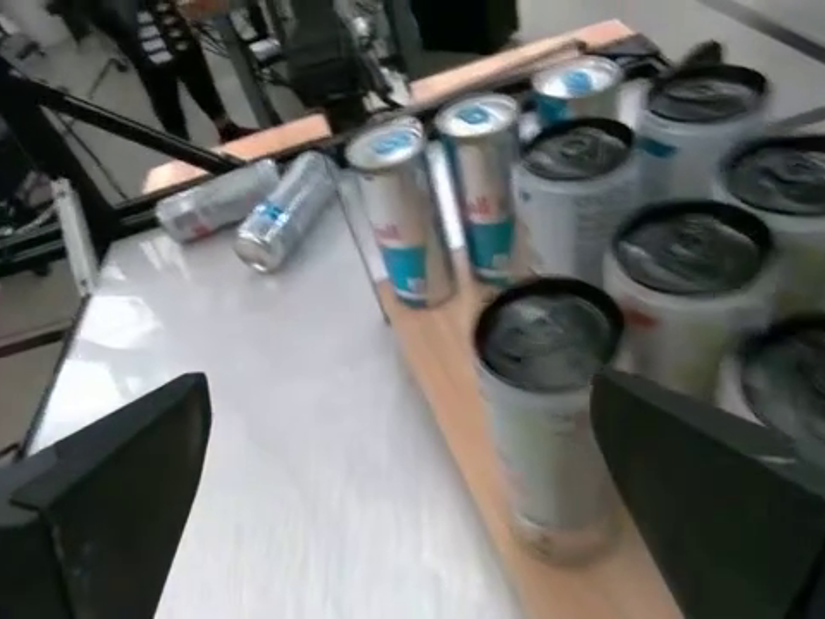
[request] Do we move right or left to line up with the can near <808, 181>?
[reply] Right, as far as I can tell.
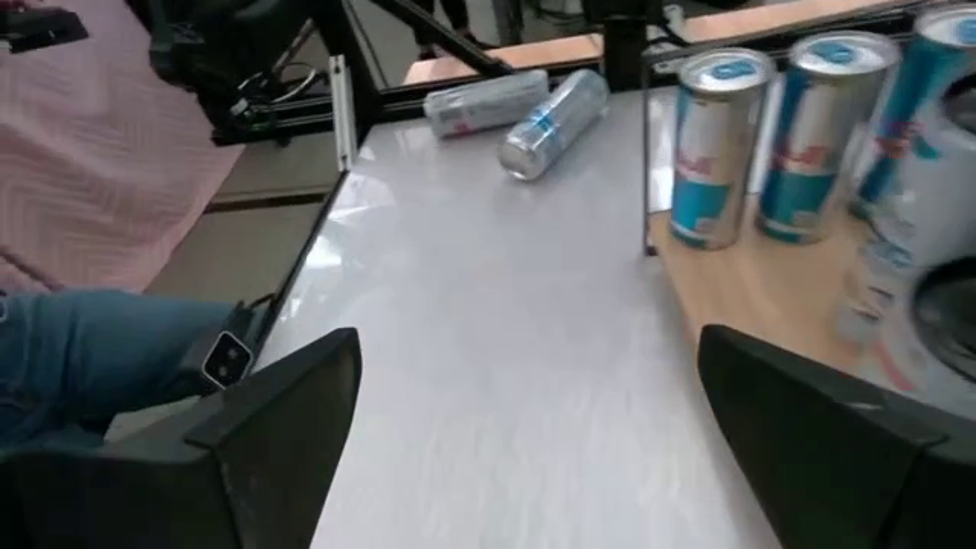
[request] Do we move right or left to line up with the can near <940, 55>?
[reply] Right, as far as I can tell.
